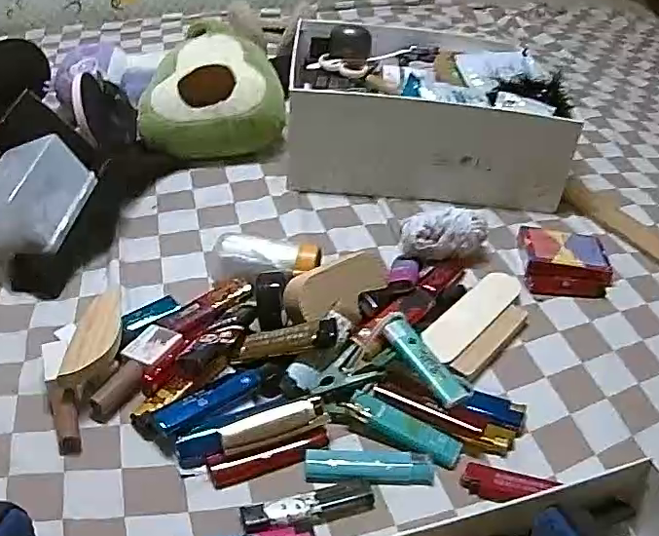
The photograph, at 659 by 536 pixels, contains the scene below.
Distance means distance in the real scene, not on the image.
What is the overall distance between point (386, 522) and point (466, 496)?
5.6 centimetres

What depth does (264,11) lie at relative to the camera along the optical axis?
1142 millimetres

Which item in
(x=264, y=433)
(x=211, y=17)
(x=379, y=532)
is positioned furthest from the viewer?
(x=211, y=17)

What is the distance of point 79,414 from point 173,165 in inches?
13.98

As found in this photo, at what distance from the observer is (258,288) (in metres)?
0.434

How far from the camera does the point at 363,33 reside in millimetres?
727

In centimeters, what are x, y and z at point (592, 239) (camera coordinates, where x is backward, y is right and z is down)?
(-55.9, 26.3, -3.4)

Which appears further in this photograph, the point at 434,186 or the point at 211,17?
the point at 211,17

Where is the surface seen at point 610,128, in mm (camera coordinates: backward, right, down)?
(-822, 426, -219)

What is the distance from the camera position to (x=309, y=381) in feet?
1.322

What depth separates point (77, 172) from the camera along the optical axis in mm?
516

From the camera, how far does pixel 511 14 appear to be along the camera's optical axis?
1217 mm

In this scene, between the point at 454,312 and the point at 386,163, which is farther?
the point at 386,163

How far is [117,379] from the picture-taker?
38.9cm

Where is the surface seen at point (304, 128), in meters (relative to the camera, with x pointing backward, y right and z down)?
(-0.578, -0.023, -0.138)

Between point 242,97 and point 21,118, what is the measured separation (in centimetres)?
23.4

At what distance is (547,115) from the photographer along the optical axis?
2.030ft

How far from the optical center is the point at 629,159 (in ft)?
2.440

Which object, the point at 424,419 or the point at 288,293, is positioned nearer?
the point at 424,419

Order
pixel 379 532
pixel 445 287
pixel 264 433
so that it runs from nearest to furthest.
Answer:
pixel 379 532 < pixel 264 433 < pixel 445 287

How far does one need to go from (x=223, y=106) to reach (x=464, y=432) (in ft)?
1.396

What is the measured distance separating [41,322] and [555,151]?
0.520 m

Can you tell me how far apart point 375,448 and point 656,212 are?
487 millimetres
